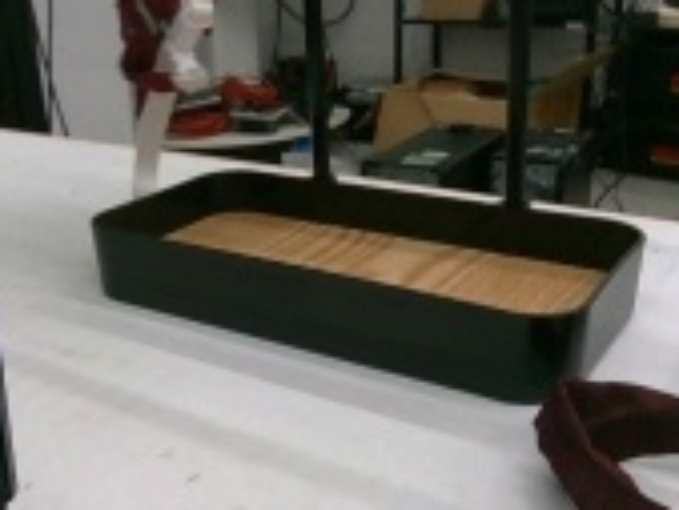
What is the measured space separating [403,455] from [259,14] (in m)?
3.229

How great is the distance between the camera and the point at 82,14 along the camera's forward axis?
2.429 meters

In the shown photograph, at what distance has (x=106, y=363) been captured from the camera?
294 mm

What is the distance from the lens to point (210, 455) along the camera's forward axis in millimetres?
241

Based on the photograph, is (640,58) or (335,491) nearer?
(335,491)

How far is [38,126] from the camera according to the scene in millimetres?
1494

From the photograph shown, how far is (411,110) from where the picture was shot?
278.2 centimetres

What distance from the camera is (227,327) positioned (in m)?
0.319

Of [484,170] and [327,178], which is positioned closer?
[327,178]

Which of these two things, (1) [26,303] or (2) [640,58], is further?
(2) [640,58]

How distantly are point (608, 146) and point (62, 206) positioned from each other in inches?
102.44

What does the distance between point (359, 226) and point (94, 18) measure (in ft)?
7.507

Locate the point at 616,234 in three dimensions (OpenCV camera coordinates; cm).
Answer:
(10.3, -0.7, 33.3)

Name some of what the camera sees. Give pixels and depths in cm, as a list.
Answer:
- tray (379, 303): 28.0 cm

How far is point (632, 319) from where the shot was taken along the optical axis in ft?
1.064

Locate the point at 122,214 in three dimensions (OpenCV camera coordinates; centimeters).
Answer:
(-9.1, -1.7, 36.3)

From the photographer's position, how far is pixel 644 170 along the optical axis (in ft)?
9.422

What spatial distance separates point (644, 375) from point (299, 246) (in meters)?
0.154
